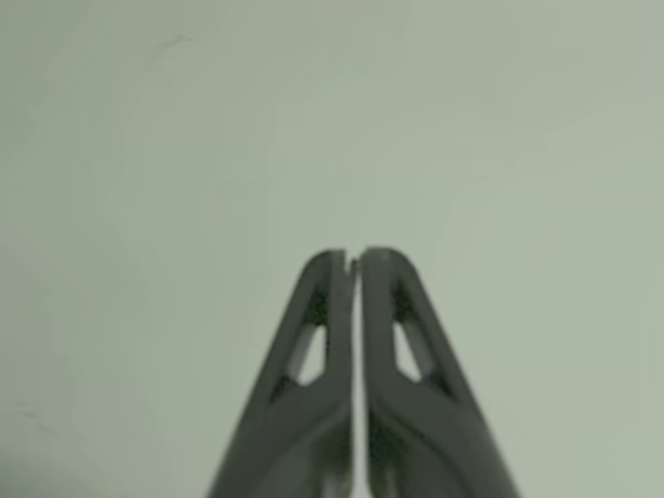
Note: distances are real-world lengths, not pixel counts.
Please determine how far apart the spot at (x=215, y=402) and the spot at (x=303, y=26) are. Around 36.3 centimeters.
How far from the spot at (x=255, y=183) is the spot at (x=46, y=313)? Around 22.7 centimeters.
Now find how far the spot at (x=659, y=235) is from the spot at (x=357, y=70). Around 28.4 centimeters.
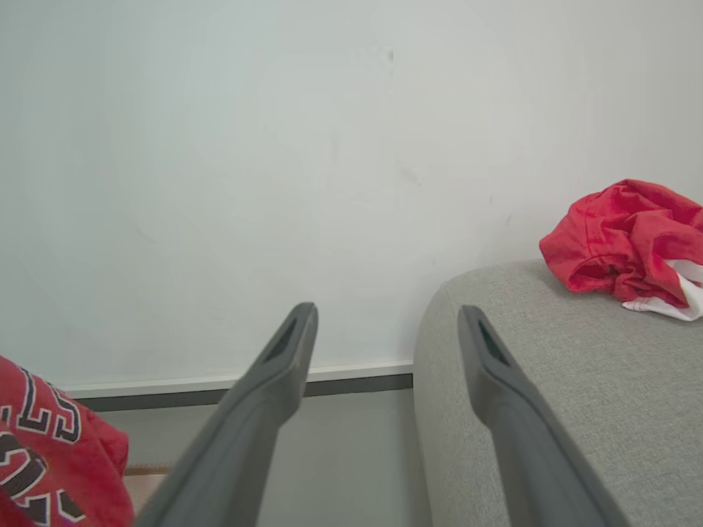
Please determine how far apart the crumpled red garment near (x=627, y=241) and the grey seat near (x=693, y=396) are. Around 14.9 centimeters.
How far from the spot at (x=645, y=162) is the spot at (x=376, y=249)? Around 45.7 centimeters.
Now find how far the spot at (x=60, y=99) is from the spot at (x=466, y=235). Around 61.4 centimeters.
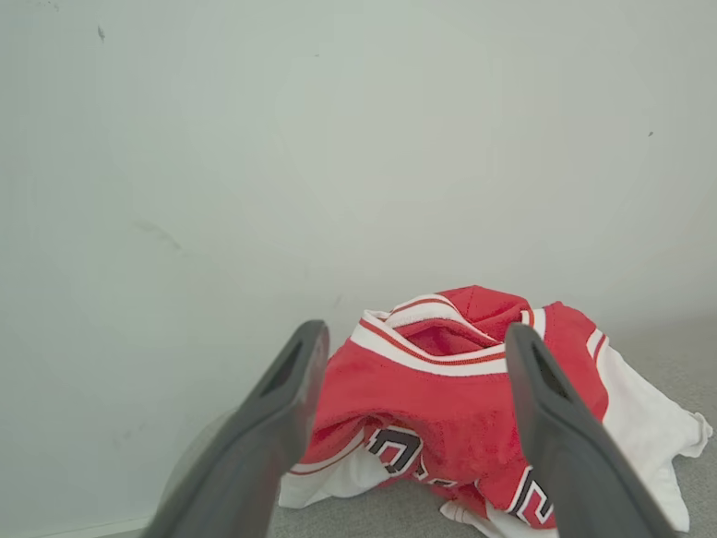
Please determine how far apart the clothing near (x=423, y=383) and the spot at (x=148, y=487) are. Around 46.5 centimeters.
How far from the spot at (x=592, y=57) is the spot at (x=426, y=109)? Around 18.1 centimeters.
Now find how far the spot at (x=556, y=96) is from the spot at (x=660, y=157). Around 16.4 centimeters.
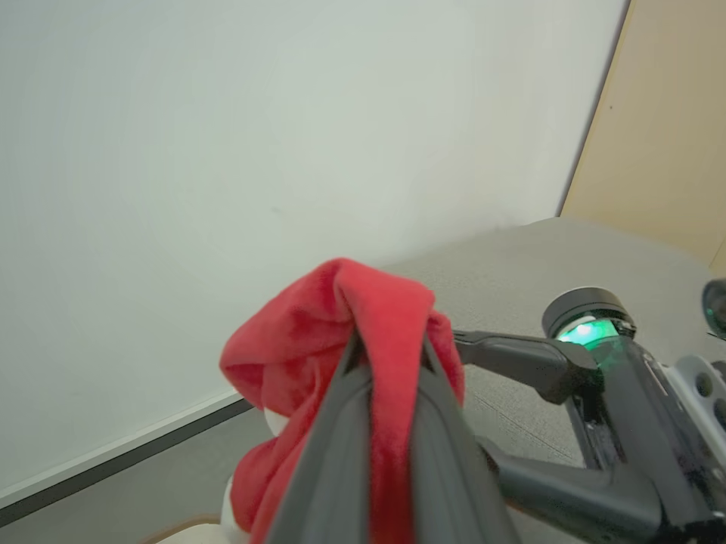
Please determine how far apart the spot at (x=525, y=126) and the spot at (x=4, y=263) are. Around 127.5 centimeters.
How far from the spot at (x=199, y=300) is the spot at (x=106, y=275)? Around 14.5 centimeters.
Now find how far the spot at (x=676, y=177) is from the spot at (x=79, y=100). Around 145.3 centimeters.
